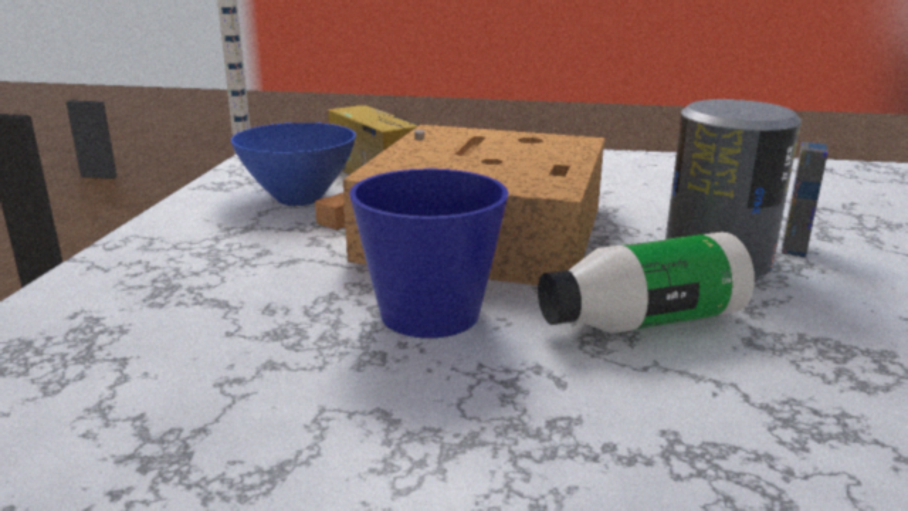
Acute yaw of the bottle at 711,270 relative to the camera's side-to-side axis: 18 degrees
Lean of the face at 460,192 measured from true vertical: 11 degrees
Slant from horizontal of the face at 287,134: 71 degrees
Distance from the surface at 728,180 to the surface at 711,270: 7.8 cm
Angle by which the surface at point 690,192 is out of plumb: 0 degrees
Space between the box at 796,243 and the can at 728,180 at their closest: 2.0 cm
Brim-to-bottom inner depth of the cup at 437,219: 7.6 cm
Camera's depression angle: 23 degrees
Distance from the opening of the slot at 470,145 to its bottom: 0.7 cm
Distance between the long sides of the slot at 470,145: 1.2 cm
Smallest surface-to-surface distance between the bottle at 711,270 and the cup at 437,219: 2.9 cm
